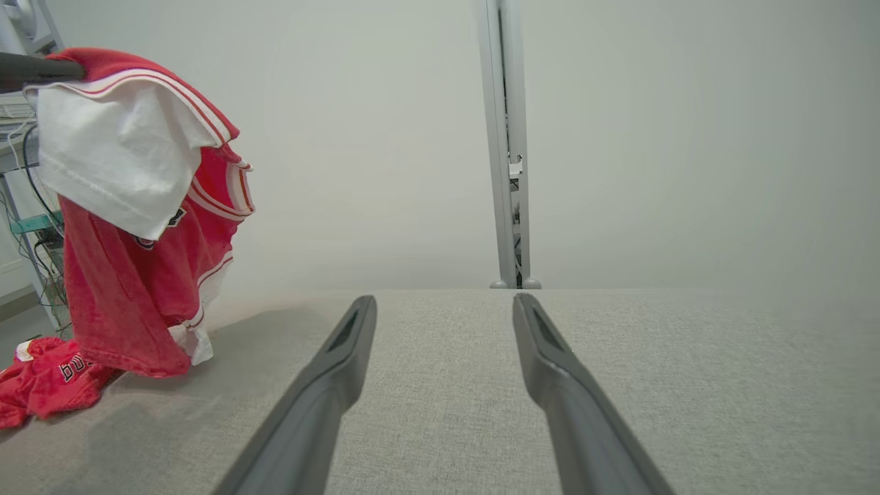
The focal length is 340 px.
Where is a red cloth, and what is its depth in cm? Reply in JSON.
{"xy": [71, 380], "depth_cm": 35.5}
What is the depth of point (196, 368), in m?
0.37
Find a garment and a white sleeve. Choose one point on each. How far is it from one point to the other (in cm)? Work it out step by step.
Garment: pixel (145, 170), depth ~ 23.0 cm
White sleeve: pixel (124, 139), depth ~ 21.8 cm
Offset across the image ~ 1.8 cm
Depth offset = 23.0 - 21.8 = 1.2 cm
Total distance = sqrt(offset across the image**2 + depth offset**2) = sqrt(1.8**2 + 1.2**2) = 2.2 cm
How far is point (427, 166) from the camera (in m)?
0.69
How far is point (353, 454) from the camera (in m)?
0.24
